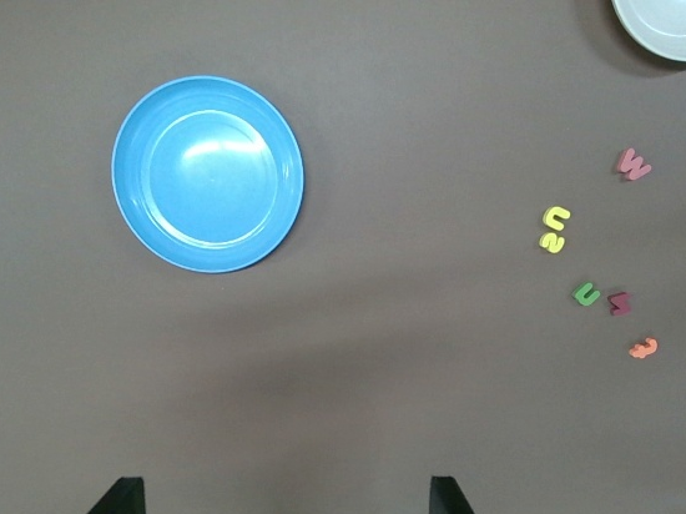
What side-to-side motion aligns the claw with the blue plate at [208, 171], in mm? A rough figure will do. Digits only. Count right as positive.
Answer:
-108
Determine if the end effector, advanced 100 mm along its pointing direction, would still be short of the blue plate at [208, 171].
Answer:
Yes
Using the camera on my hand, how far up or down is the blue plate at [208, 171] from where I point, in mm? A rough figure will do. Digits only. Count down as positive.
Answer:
-172
